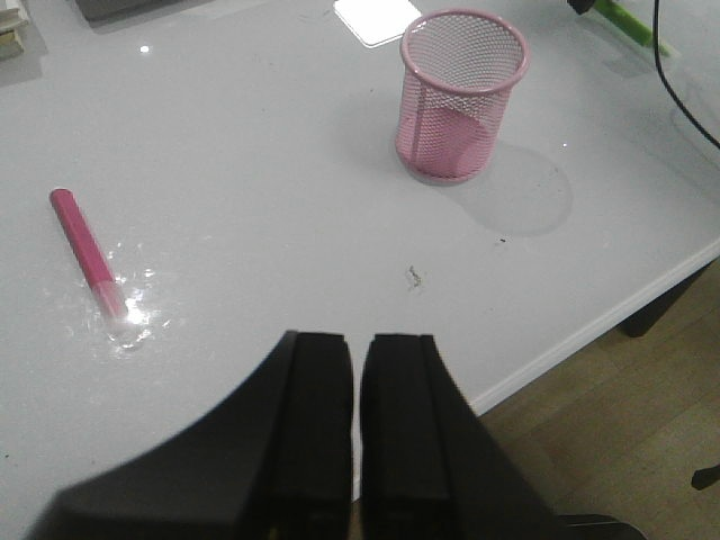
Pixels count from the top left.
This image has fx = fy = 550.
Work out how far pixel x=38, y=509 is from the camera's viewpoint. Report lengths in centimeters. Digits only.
31.5

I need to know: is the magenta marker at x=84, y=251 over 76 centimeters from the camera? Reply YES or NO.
NO

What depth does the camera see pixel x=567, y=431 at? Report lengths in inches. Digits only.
43.2

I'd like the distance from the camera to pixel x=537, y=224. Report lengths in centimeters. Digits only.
42.9

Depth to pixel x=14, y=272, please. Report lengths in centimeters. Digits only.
39.4

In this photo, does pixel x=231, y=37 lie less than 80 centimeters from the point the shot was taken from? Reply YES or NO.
YES

